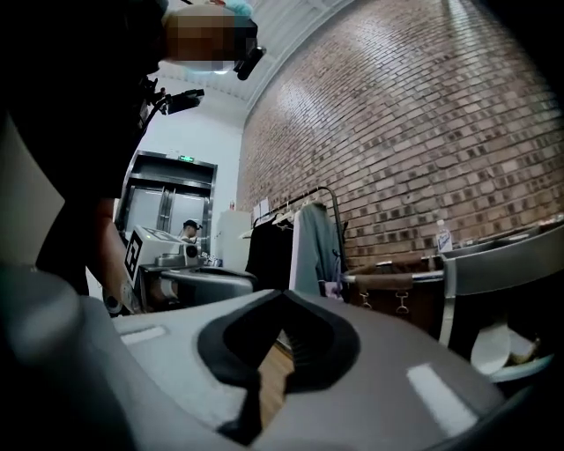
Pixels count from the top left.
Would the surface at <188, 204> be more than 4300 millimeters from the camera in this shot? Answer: no
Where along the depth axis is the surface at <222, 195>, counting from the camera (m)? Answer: 2.730 meters
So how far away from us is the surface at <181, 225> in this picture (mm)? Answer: 2327 millimeters
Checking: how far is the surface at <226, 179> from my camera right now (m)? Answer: 2.828 meters
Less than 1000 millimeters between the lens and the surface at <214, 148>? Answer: no
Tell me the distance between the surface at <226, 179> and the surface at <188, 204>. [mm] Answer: 1010 millimeters
